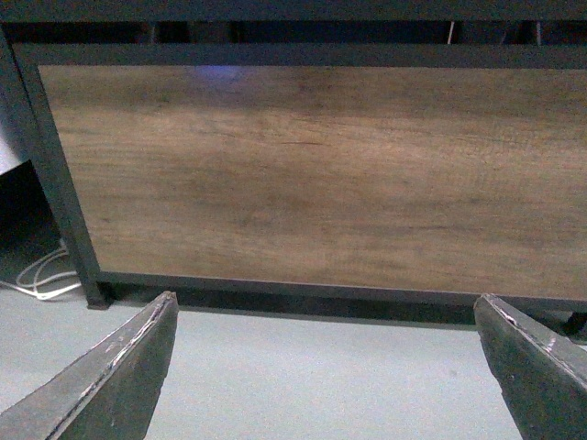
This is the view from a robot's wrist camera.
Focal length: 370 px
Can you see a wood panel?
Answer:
Yes
